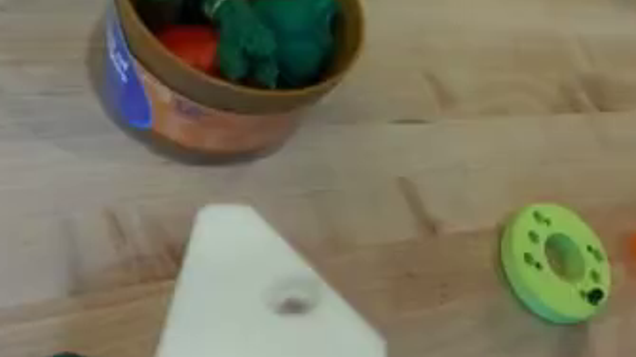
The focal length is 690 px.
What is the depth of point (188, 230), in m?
0.393
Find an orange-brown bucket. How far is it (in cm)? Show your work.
Location: (217, 116)
Opposite edges: (109, 16), (362, 44)
Size in the image = sqrt((362 - 109)^2 + (44 - 16)^2) = 255 px
Physical size ≈ 13.5 cm
Depth = focal length * physical size / size in the image = 690 * 13.5 / 255 = 36.5 cm
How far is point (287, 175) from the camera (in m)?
0.442
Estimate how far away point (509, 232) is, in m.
0.494
